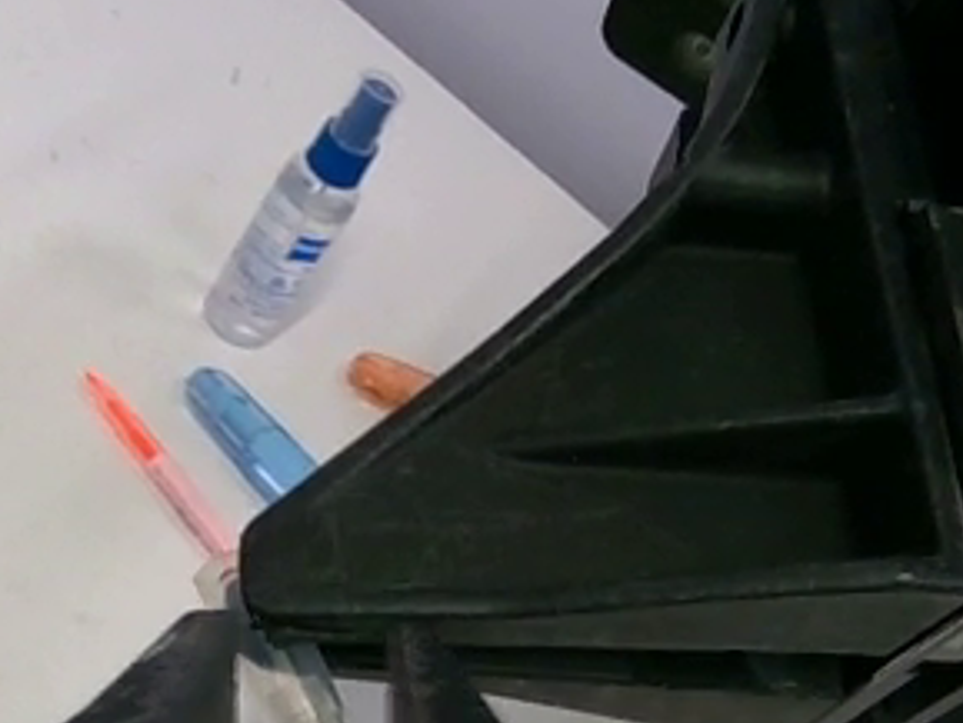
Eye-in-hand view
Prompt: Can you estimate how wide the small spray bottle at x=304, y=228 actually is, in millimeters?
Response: About 30 millimeters.

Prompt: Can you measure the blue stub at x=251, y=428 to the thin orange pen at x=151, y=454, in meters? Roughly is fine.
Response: About 0.04 meters.

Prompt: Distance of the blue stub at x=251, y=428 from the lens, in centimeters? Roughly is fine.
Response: About 50 centimeters.

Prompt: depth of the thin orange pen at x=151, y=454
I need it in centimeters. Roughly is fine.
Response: About 48 centimeters.

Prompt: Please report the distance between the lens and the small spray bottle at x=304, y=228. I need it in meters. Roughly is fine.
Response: About 0.49 meters.

